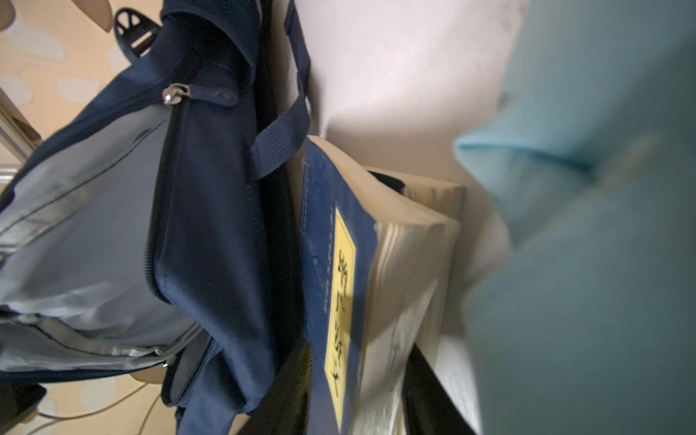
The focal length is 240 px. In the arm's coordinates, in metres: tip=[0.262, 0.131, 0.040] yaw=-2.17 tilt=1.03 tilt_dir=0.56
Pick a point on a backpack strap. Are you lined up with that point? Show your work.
Backpack strap: pixel (279, 141)
Where the gripper would land if lowered straight down: (352, 353)
Gap right in the image ~ -0.101 m
Gap up in the image ~ 0.090 m
Image right, in the arm's axes = (cos(yaw), sin(yaw)) = (cos(-2.17), sin(-2.17)) = (-0.564, -0.826)
Image up, in the arm's axes = (-sin(yaw), cos(yaw)) = (0.826, -0.564)
Move = gap right * image right + gap up * image up = -0.101 * (-0.564, -0.826) + 0.090 * (0.826, -0.564) = (0.131, 0.033) m
New position = tip + move = (0.262, 0.131) + (0.131, 0.033) = (0.393, 0.164) m
Length of the move = sqrt(0.131**2 + 0.033**2) = 0.135 m
Lined up (within 0.02 m)? 0.135 >= 0.02, so no
